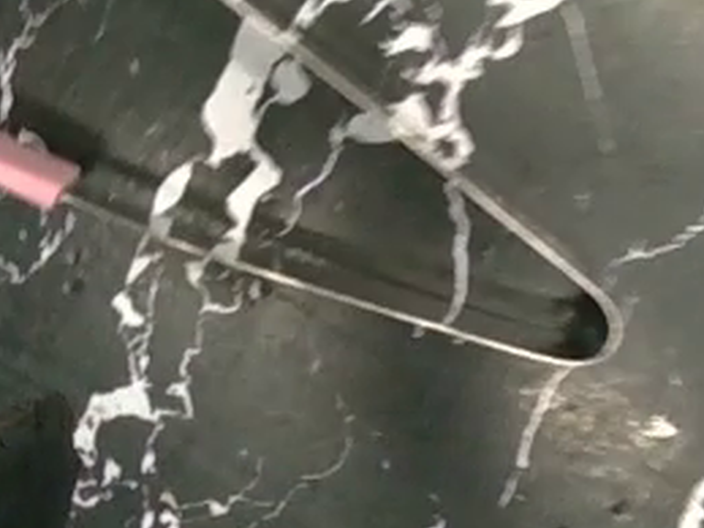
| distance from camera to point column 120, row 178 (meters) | 0.246 |
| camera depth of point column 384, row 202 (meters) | 0.243 |
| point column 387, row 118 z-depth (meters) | 0.239 |
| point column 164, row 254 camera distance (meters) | 0.249 |
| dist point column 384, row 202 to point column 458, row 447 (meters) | 0.056 |
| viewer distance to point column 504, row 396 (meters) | 0.252 |
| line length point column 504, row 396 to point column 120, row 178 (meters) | 0.092 |
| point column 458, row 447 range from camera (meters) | 0.256 |
